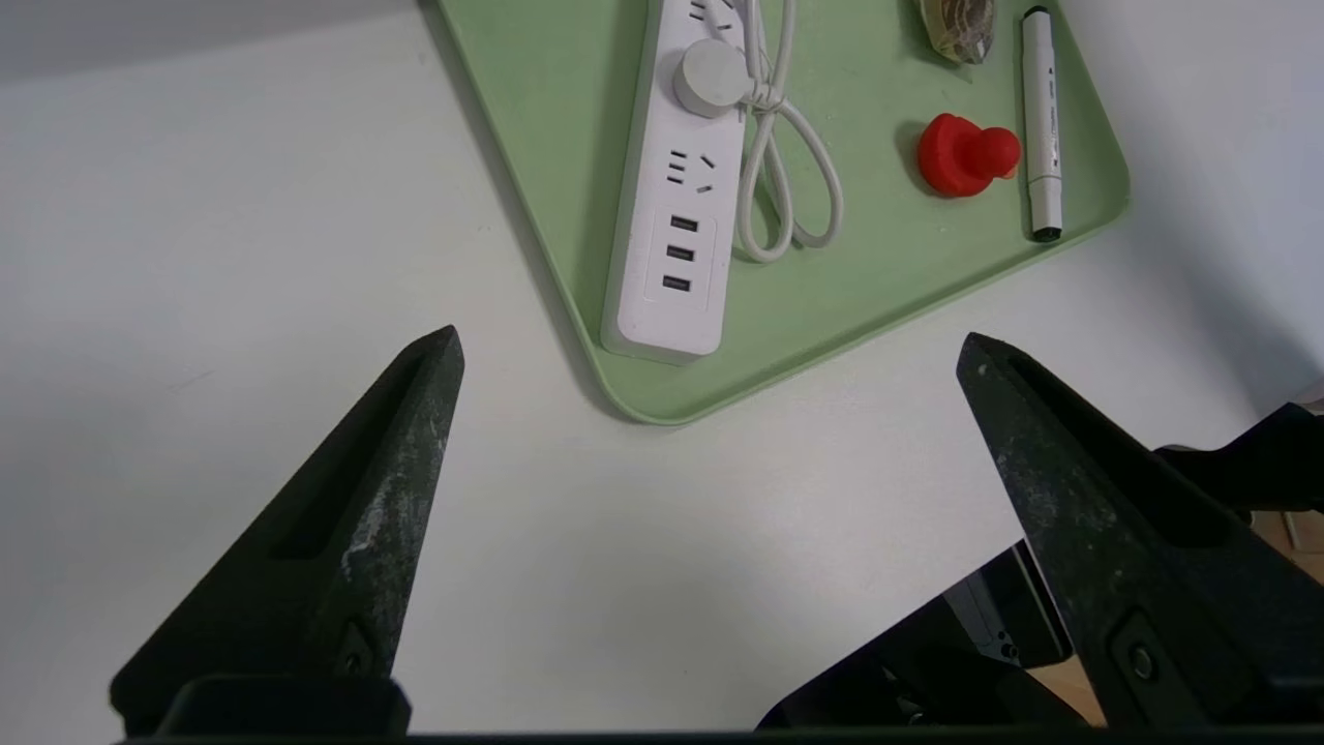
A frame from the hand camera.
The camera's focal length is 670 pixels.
The camera sees the white power strip at a depth of 0.298 m.
The estimated depth of the white marker from the camera is 0.404 m.
The span of the red rubber duck from edge to edge is 0.051 m.
Looking through the camera, the red rubber duck is about 0.365 m away.
